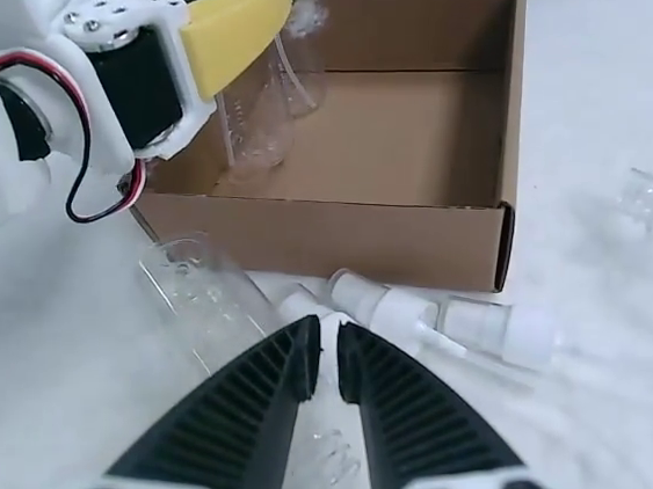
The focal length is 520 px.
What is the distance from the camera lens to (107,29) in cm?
15.8

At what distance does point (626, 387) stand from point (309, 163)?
0.220 metres

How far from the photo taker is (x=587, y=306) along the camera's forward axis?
0.245 metres

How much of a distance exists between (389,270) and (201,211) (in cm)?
9.8

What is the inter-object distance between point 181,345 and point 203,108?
12.8 centimetres

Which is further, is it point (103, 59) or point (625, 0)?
point (625, 0)

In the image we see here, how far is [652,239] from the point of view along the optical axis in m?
0.263

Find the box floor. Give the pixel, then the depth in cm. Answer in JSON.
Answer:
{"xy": [363, 132], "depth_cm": 35.6}

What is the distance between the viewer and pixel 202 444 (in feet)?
0.300

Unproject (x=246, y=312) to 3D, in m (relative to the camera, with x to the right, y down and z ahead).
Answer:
(-0.041, 0.035, 0.267)

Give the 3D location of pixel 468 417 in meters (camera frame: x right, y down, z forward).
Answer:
(0.027, 0.033, 0.097)

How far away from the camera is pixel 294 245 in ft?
0.875

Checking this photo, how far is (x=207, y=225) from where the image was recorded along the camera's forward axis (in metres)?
0.271

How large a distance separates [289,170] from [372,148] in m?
0.057

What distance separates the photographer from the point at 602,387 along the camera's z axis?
22.1cm

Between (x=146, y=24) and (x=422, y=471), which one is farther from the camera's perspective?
(x=146, y=24)

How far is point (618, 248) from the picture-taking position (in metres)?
0.262

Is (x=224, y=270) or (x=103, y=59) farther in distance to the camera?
(x=224, y=270)
